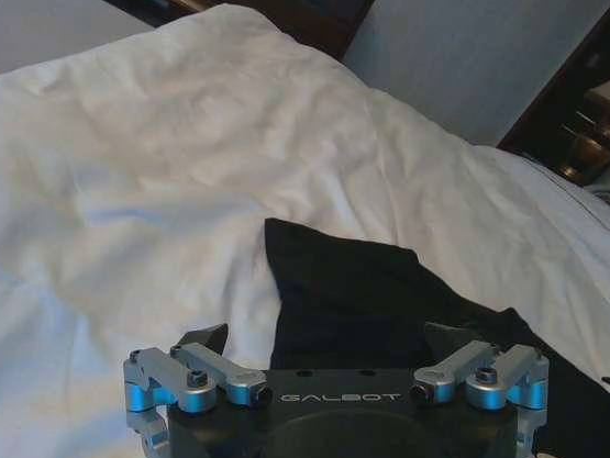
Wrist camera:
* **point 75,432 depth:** 22.0 cm.
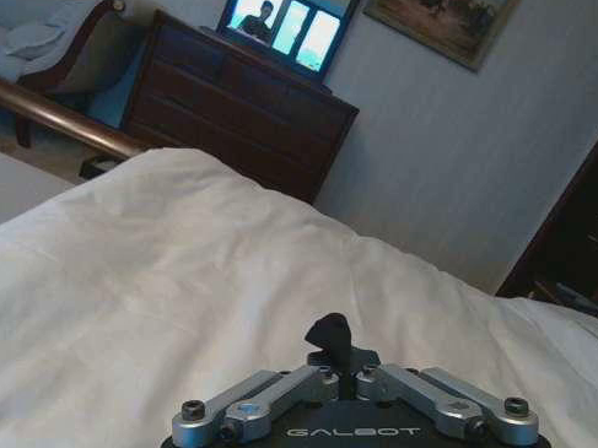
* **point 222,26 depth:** 295.3 cm.
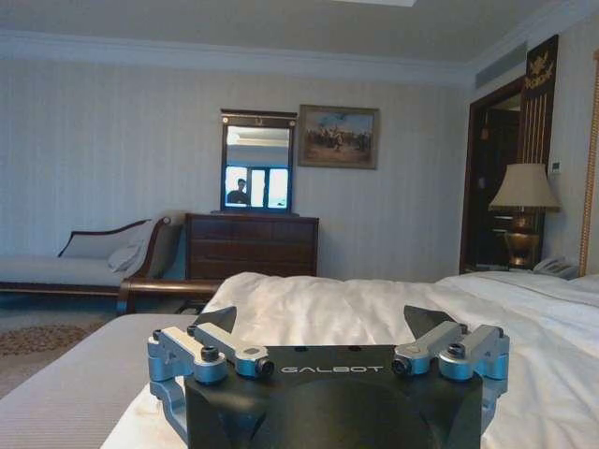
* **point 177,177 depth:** 364.4 cm.
